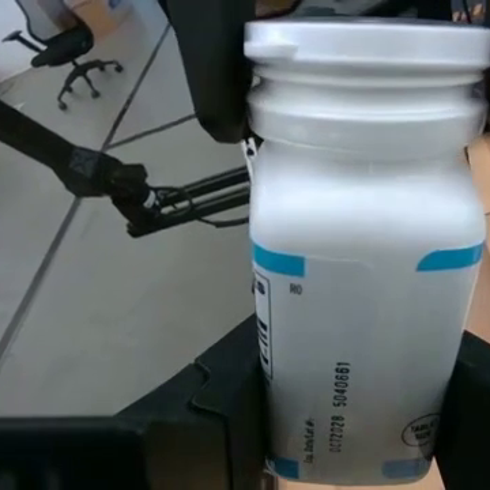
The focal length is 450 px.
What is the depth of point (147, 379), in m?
1.679
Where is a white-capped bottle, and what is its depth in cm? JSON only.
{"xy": [368, 113], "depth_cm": 5.8}
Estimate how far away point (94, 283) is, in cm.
219.4
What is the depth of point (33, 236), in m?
2.749
